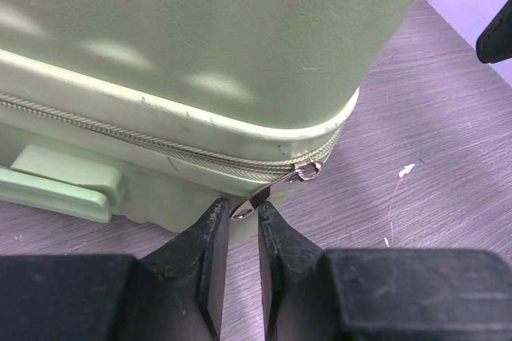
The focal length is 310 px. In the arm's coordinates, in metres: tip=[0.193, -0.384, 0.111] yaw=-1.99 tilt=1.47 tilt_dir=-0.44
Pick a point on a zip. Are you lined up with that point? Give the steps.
Zip: pixel (251, 170)
Where the gripper would land, going straight down: (242, 209)
Gap right in the image ≈ -0.004 m
Gap up in the image ≈ 0.004 m
Image right, in the arm's axes = (cos(yaw), sin(yaw)) = (cos(-1.99), sin(-1.99)) = (-0.407, -0.913)
Image up, in the arm's axes = (-sin(yaw), cos(yaw)) = (0.913, -0.407)
Move = gap right × image right + gap up × image up = -0.004 × (-0.407, -0.913) + 0.004 × (0.913, -0.407) = (0.005, 0.002) m
New position = tip + move = (0.193, -0.384) + (0.005, 0.002) = (0.198, -0.382) m
Length of the move = √(0.005² + 0.002²) = 0.005 m
Lined up (within 0.02 m)? 0.005 < 0.02, so yes
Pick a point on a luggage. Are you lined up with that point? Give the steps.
Luggage: pixel (138, 108)
Where the gripper would land, going straight down: (242, 209)
Gap right in the image ≈ -0.050 m
Gap up in the image ≈ 0.012 m
Image right, in the arm's axes = (cos(yaw), sin(yaw)) = (cos(-1.99), sin(-1.99)) = (-0.407, -0.913)
Image up, in the arm's axes = (-sin(yaw), cos(yaw)) = (0.913, -0.407)
Move = gap right × image right + gap up × image up = -0.050 × (-0.407, -0.913) + 0.012 × (0.913, -0.407) = (0.031, 0.041) m
New position = tip + move = (0.193, -0.384) + (0.031, 0.041) = (0.224, -0.343) m
Length of the move = √(0.031² + 0.041²) = 0.051 m
Lined up (within 0.02 m)? 0.051 ≥ 0.02, so no
